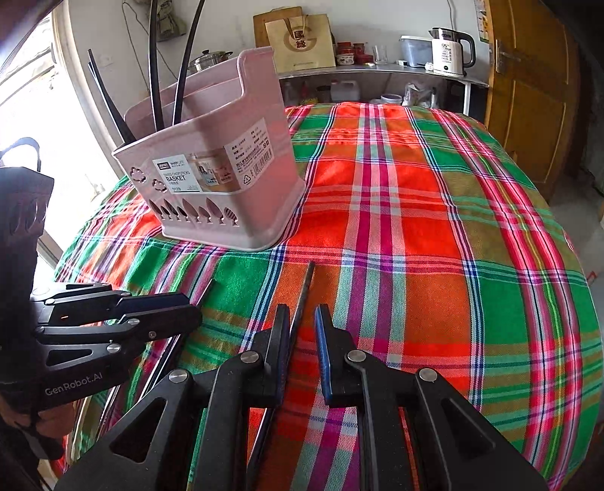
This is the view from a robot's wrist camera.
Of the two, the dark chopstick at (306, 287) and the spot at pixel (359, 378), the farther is the dark chopstick at (306, 287).
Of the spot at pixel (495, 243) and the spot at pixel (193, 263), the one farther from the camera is the spot at pixel (193, 263).
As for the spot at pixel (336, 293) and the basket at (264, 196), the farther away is the basket at (264, 196).
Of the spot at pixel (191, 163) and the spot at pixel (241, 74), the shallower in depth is the spot at pixel (241, 74).
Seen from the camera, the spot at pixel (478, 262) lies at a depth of 128 millimetres.
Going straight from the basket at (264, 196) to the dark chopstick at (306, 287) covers 71 millimetres.
